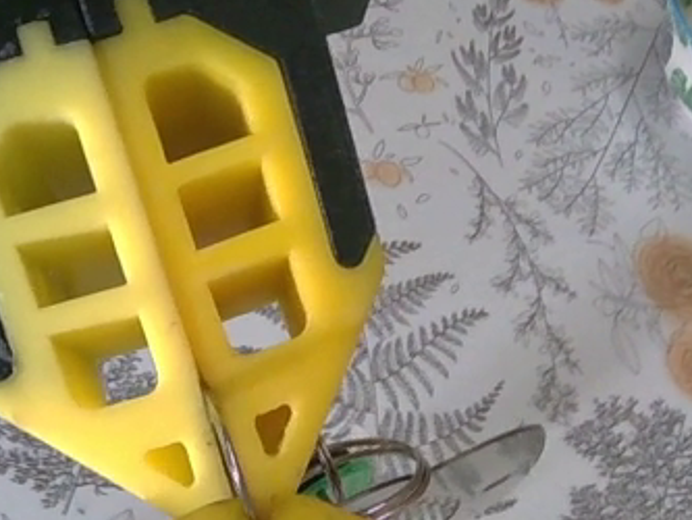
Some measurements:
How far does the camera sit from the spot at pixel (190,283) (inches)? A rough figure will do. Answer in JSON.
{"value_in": 4}

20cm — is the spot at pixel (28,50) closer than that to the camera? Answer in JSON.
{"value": true}

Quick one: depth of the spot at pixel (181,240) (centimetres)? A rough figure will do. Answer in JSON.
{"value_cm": 9}

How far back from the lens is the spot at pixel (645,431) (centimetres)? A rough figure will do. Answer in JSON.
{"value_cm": 32}

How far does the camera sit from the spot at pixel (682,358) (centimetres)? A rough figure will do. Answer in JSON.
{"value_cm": 34}

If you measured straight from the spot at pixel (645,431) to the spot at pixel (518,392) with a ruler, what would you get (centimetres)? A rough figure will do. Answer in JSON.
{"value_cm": 5}

